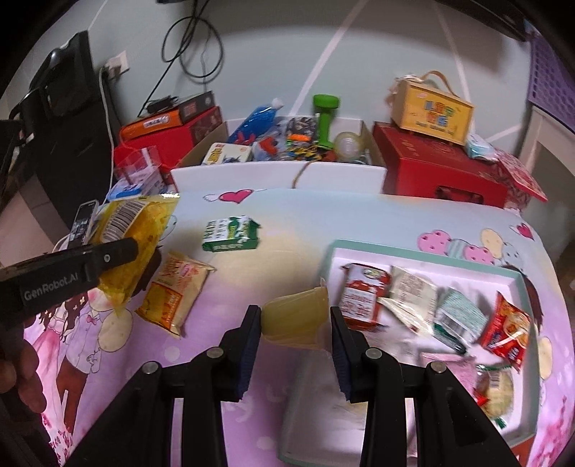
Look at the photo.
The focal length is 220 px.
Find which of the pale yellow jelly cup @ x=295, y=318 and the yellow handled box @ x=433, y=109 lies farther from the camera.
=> the yellow handled box
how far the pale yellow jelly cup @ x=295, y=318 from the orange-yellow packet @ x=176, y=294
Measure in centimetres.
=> approx. 16.1 cm
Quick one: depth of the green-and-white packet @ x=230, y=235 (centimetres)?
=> approx. 26.7 cm
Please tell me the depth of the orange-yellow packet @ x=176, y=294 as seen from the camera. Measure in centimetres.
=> approx. 21.0 cm
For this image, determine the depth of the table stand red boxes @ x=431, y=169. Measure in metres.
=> approx. 0.350 m
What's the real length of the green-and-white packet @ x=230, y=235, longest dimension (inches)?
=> approx. 2.9 in
